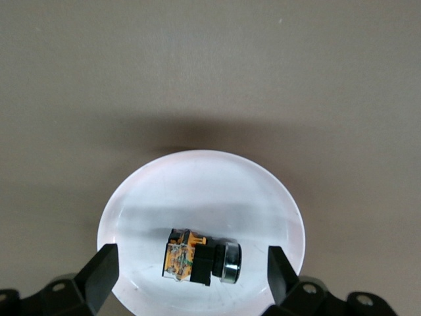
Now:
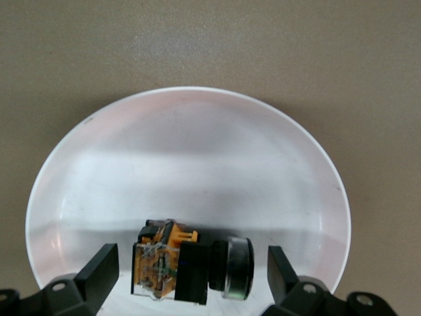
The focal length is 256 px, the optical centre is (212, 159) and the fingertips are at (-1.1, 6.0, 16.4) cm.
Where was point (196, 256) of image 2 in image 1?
[205, 253]
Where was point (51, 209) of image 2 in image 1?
[112, 219]
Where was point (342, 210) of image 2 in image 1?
[300, 228]
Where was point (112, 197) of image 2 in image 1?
[150, 212]
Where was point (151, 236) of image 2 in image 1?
[176, 239]
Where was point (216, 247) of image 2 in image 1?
[217, 248]
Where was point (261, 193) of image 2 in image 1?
[248, 214]
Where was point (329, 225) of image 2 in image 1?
[292, 237]
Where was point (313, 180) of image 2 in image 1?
[283, 207]
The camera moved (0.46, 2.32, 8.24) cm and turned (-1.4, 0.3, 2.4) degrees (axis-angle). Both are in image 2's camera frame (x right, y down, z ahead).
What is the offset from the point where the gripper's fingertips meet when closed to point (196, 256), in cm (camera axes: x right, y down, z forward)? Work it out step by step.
Same point in image 1: (205, 253)
Lens distortion: small, but the shift is too small to rely on once the turn is undone
Estimated depth ≈ 13.8 cm
Right of the camera = (x - centre x) × depth / focal length = (196 - 212) × 13.8 / 256 = -0.9 cm
Down from the camera = (y - centre y) × depth / focal length = (256 - 159) × 13.8 / 256 = 5.2 cm
From the fingertips = (right, down, depth) - fingertips = (-0.9, 5.2, 13.8) - (-1.1, 6.0, 16.4) = (0.2, -0.8, -2.6) cm
Between the fingers? yes
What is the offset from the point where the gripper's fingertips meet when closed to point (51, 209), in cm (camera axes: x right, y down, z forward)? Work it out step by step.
Same point in image 1: (112, 219)
Lens distortion: small
Without the rotation = (112, 219) rotated by (1.4, -0.3, -2.4) degrees = (113, 217)
Parallax in x = 113 - 51 = 62 px
Pixels from centre = 113 - 212 = -99 px
Depth = (focal length × move right - pixels from centre × move ahead) / parallax = (256 × 0.46 - (-99) × 8.24) / 62 = (117.76 - (-815.76)) / 62 = 933.52 / 62 = 15.1 cm
Right of the camera = (x - centre x) × depth / focal length = (51 - 212) × 15.1 / 256 = -9.5 cm
Down from the camera = (y - centre y) × depth / focal length = (209 - 159) × 15.1 / 256 = 2.9 cm
From the fingertips = (right, down, depth) - fingertips = (-9.5, 2.9, 15.1) - (-1.1, 6.0, 16.4) = (-8.4, -3.1, -1.3) cm
Between the fingers? no
